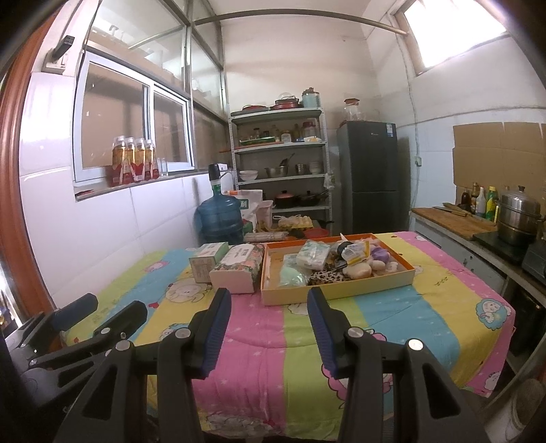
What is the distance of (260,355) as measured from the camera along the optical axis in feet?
0.828

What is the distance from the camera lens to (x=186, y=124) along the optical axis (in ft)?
4.182

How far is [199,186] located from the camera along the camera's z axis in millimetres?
1291

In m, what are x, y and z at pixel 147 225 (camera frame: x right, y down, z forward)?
(-0.500, -0.051, 0.744)

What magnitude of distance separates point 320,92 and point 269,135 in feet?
2.873

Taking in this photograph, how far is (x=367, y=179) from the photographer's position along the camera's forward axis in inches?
73.68

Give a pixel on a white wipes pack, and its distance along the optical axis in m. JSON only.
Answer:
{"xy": [311, 255], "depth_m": 0.416}

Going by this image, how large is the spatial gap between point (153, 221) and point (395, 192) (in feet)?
7.060

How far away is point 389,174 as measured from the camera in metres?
1.826

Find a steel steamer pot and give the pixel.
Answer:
(518,217)

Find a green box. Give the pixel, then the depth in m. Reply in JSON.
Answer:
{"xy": [206, 261], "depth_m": 0.440}

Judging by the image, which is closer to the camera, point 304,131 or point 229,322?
point 229,322

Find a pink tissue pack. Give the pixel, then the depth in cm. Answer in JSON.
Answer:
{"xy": [238, 268], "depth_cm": 38.9}

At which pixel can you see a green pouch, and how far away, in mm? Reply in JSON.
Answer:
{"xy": [289, 275], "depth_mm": 375}

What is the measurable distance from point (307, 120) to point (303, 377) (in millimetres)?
2541

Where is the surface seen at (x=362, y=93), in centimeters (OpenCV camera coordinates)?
(115.9, -183.5, 200.6)

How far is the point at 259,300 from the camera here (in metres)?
0.378

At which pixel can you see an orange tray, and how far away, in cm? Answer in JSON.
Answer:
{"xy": [335, 288], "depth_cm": 34.4}

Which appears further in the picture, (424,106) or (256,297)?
(424,106)

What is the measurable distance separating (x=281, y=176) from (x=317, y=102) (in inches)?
36.33

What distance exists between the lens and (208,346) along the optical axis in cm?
7.5

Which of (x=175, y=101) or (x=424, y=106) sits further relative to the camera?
(x=424, y=106)

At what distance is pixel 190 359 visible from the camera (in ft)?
0.219
